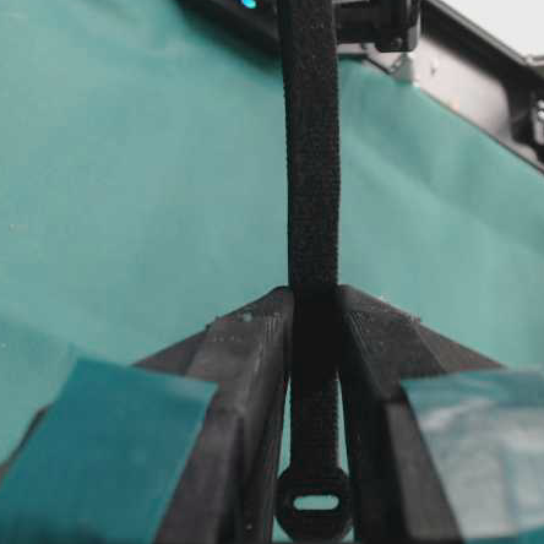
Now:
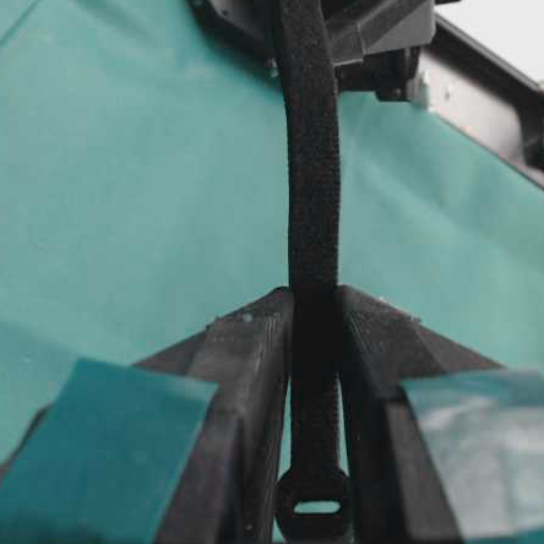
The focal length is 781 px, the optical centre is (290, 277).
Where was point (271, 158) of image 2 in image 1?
[254, 138]
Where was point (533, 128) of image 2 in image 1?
[520, 103]
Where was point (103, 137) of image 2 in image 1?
[80, 119]
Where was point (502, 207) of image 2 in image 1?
[490, 184]
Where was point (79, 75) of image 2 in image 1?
[53, 54]
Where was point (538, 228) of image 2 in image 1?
[526, 205]
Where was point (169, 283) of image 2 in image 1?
[150, 268]
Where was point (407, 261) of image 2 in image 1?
[394, 241]
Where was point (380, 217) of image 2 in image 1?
[366, 196]
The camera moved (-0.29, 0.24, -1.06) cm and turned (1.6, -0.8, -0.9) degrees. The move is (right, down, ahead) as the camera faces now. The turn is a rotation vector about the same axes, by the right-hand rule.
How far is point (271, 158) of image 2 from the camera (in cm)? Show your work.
Same point in image 1: (254, 138)
Lens distortion: small
Without the rotation = (254, 138) rotated by (-1.6, 0.8, 0.9) degrees = (267, 160)
Parallax in x = 267 − 271 = -4 px, too small to triangulate
Estimated depth ≈ 59.6 cm
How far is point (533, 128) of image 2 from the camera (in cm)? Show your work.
Same point in image 1: (520, 103)
Lens distortion: small
Without the rotation = (520, 103) rotated by (-1.6, 0.8, 0.9) degrees = (533, 129)
Parallax in y = 129 − 128 = 1 px, too small to triangulate
Estimated depth ≈ 92.0 cm
